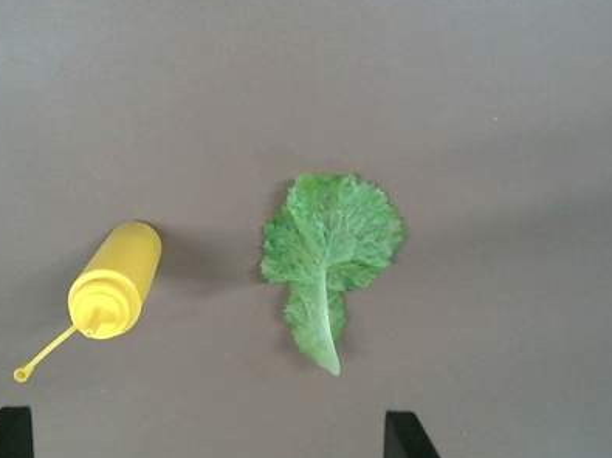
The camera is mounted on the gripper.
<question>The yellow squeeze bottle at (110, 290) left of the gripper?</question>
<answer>yes</answer>
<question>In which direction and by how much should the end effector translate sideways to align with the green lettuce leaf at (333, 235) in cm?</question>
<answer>right: 8.2</answer>
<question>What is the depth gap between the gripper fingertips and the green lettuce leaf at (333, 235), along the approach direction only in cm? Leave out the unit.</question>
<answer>34.6</answer>
